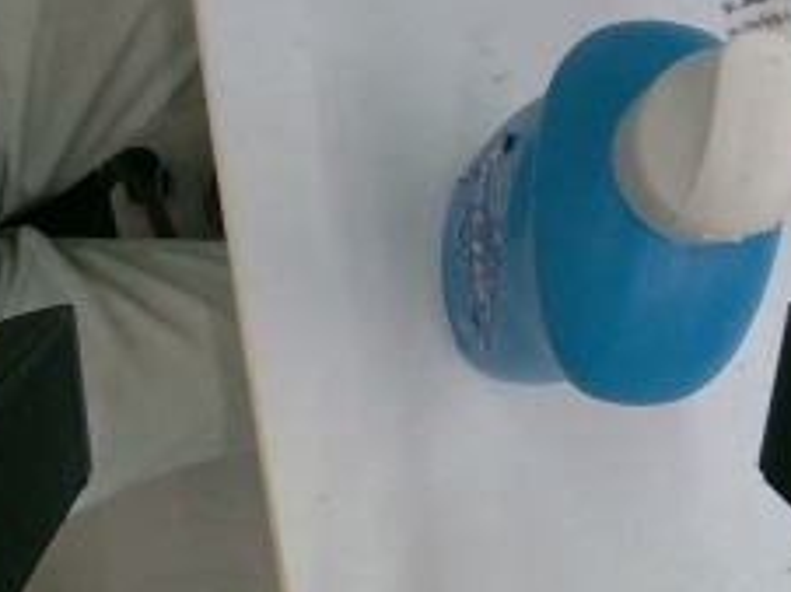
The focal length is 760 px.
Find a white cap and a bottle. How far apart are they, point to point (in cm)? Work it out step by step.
White cap: pixel (715, 127), depth ≈ 12.3 cm
Bottle: pixel (628, 187), depth ≈ 14.2 cm
Gap in the image plane ≈ 1.0 cm
Depth gap = 14.2 - 12.3 = 1.9 cm
Distance = √(gap in the image plane² + depth gap²) = √(1.0² + 1.9²) = 2.1 cm
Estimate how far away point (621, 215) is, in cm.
14.7
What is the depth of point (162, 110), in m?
0.514
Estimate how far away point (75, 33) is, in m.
0.462
